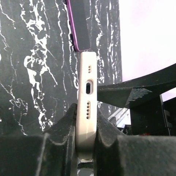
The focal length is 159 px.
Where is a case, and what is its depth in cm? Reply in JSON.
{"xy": [86, 73], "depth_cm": 10.8}
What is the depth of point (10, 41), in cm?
23.3
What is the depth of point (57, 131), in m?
0.084
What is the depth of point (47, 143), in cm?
3.5
